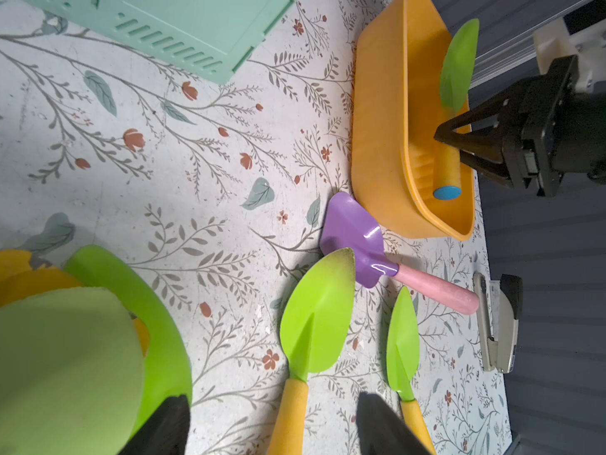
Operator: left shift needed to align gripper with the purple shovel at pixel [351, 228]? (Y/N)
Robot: N
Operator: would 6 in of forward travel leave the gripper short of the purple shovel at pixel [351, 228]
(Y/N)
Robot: Y
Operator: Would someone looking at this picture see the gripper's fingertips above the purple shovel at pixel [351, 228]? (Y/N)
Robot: N
